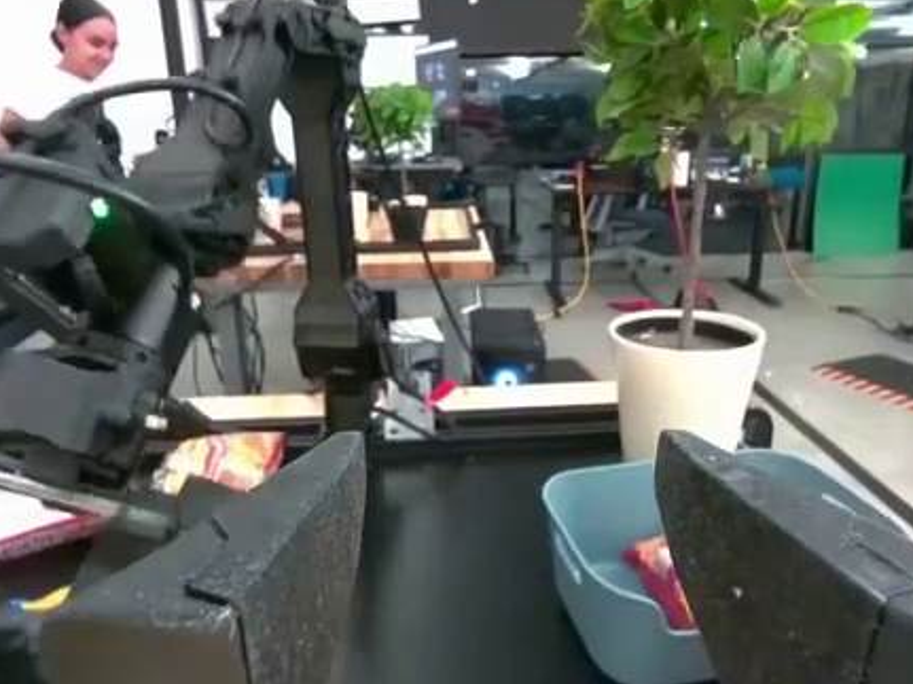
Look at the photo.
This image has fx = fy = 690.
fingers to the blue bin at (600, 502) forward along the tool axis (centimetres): 33.2
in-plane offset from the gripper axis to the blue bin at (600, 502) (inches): right: 3.5; down: 8.7
